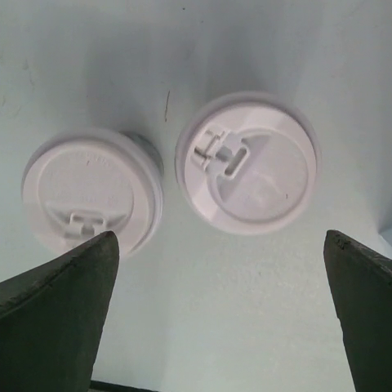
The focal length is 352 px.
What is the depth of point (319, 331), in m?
0.37
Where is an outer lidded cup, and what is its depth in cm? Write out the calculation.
Pixel: (93, 196)
Opposite edges: (22, 187), (162, 196)
Span in the image = sqrt((162 - 22)^2 + (196 - 187)^2) = 140 px
Real span ≈ 8.5 cm
Distance from the camera = focal length * real span / span in the image = 352 * 8.5 / 140 = 21.4 cm
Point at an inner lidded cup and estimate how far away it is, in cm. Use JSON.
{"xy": [248, 163], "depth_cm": 20.8}
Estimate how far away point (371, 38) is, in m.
0.28
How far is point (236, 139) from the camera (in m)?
0.20
